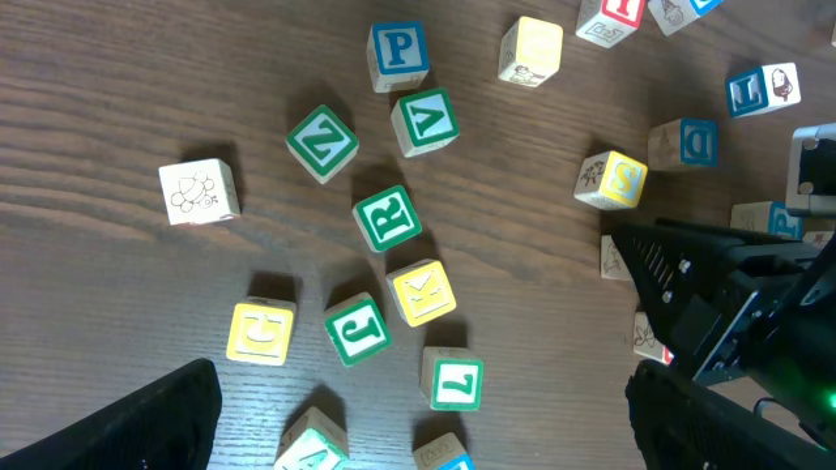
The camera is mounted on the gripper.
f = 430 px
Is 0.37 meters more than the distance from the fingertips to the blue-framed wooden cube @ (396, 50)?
Yes.
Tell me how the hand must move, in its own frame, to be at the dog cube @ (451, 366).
0.018 meters right / 0.105 meters down / 0.117 meters forward.
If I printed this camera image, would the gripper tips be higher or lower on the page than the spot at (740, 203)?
Lower.
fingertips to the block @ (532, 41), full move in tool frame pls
0.069 meters right / 0.065 meters up / 0.218 meters forward.
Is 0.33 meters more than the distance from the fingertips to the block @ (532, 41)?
Yes.
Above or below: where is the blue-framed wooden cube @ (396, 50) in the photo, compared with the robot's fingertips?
Above.
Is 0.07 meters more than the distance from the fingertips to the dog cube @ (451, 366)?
No.
